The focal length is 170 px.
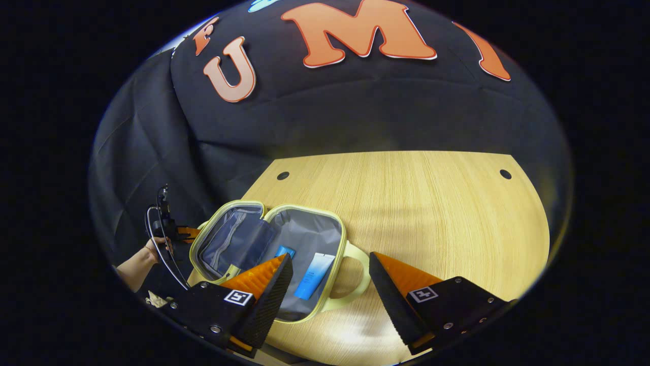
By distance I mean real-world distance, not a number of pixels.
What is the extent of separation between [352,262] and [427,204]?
25.3 cm

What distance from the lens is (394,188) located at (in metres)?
0.441

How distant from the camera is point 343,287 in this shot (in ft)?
0.879

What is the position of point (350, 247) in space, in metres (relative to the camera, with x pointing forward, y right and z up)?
(0.299, 0.048, -0.133)

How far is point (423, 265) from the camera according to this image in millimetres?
255

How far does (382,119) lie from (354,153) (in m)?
0.210

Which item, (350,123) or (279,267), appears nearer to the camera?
(279,267)

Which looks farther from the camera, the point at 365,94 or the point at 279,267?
the point at 365,94

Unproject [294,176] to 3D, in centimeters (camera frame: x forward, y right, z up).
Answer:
(62.8, -12.0, 5.0)

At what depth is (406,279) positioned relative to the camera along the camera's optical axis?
0.090 metres

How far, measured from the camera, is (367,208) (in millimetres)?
416

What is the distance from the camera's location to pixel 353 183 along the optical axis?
506 mm

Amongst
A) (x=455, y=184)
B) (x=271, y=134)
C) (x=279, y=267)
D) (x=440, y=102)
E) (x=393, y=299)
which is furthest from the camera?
(x=271, y=134)

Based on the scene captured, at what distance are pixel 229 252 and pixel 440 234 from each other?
20.35 inches

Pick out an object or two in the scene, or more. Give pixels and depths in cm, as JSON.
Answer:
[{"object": "suitcase", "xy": [257, 241], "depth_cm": 33.0}, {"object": "wooden table", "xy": [416, 203], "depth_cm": 37.9}, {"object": "tube", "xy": [314, 274], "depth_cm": 27.0}]

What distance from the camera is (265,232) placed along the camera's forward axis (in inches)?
13.96

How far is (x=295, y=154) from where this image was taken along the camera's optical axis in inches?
27.35

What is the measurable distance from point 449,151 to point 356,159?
14.27 inches
